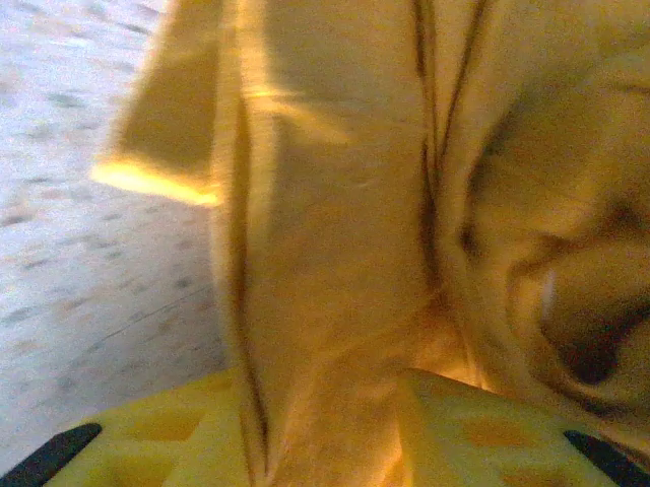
The distance from the camera to the shirt at pixel 336,254 is 7.4 centimeters.
Measured in 3D, the distance from the shirt at pixel 336,254 to the surface at 89,90 is 5.6 centimeters.
The distance from the camera to the surface at 89,90 comes out to 7.4 centimeters.
The camera sees the surface at 326,426 at a depth of 8.6 centimeters.
